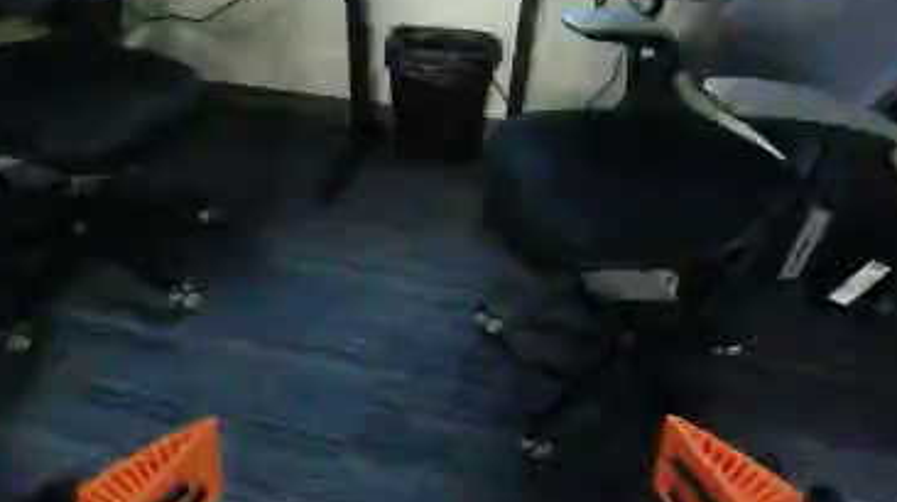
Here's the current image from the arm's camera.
Prompt: How broad is the bin at x=444, y=96?
[1] 0.47 m [2] 0.22 m [3] 0.32 m
Response: 3

Prompt: the depth at the bin at x=444, y=96?
[1] 0.42 m [2] 1.16 m [3] 0.70 m [4] 1.94 m
Response: 4

